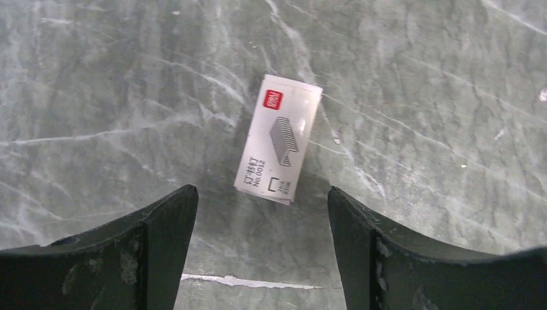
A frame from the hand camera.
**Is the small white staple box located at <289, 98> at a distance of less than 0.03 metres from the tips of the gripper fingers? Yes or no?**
no

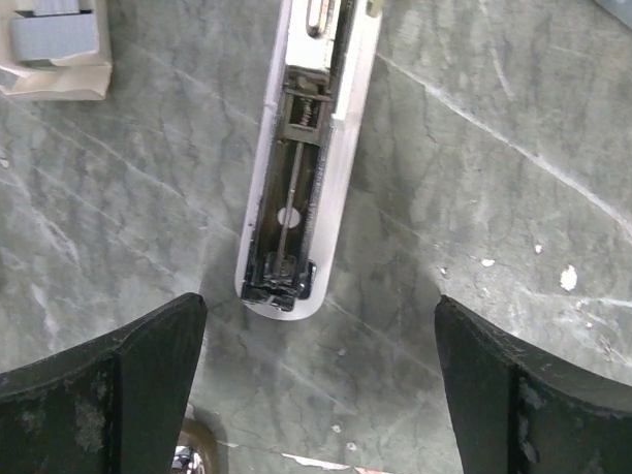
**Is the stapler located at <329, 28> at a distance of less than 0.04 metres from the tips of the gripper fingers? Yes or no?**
no

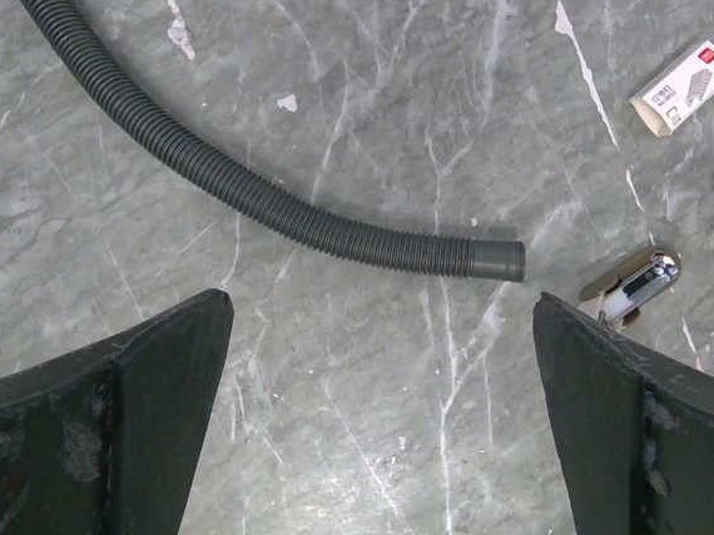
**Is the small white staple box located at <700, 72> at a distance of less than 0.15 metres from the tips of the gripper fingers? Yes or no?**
no

